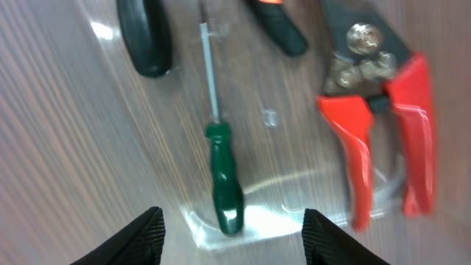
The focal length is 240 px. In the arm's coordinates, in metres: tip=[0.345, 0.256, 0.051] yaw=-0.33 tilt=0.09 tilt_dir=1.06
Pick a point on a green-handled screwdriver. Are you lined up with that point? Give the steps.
Green-handled screwdriver: pixel (224, 183)
Going straight down, the gripper lands at: (232, 165)
Gap right in the image ≈ -0.004 m
Gap up in the image ≈ -0.009 m
Image right, in the arm's axes = (cos(yaw), sin(yaw)) = (cos(-0.33), sin(-0.33)) = (0.946, -0.324)
Image up, in the arm's axes = (-sin(yaw), cos(yaw)) = (0.324, 0.946)
Move = gap right · image right + gap up · image up = -0.004 · (0.946, -0.324) + (-0.009) · (0.324, 0.946) = (-0.007, -0.007) m
Target = tip + move = (0.345, 0.256) + (-0.007, -0.007) = (0.338, 0.249) m
Length of the move = √((-0.007)² + (-0.007)²) = 0.010 m
Lined up (within 0.02 m)? 0.010 < 0.02, so yes
